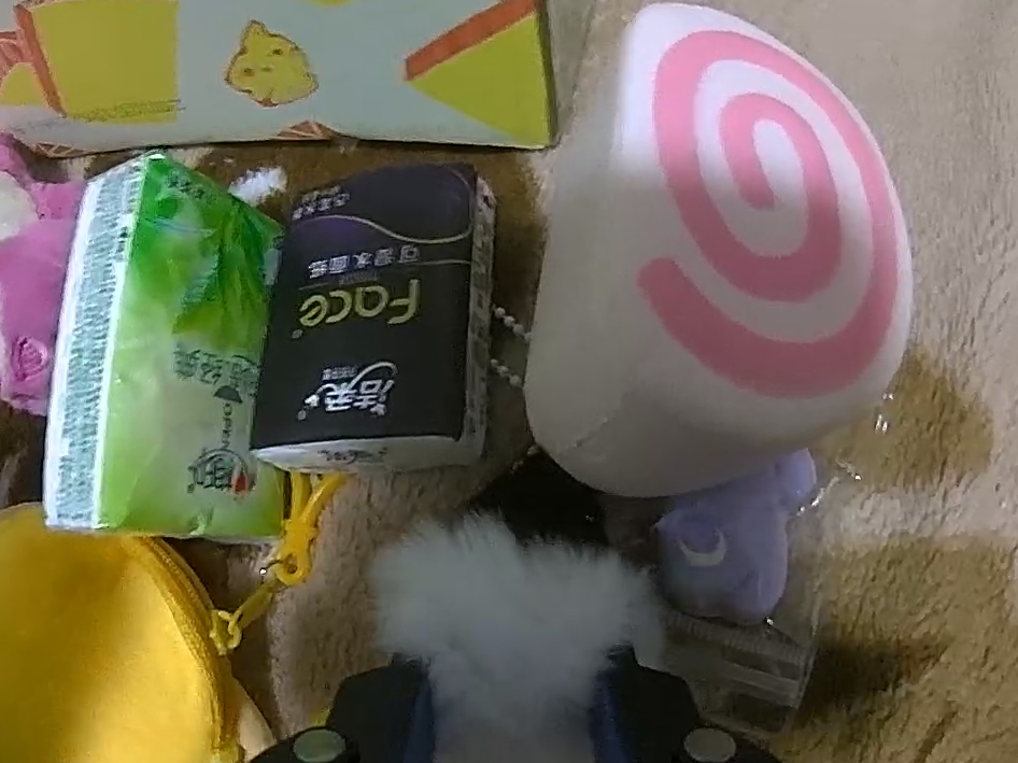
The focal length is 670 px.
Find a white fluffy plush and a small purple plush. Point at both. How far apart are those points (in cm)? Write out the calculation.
White fluffy plush: at (512, 632), depth: about 9.6 cm
Small purple plush: at (727, 535), depth: about 12.5 cm
Gap across the image: about 4.3 cm
Depth gap = 12.5 - 9.6 = 2.9 cm
Total distance = sqrt(gap across the image^2 + depth gap^2) = sqrt(4.3^2 + 2.9^2) = 5.2 cm
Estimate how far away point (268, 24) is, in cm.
11.1
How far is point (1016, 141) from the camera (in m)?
0.138
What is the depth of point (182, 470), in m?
0.112
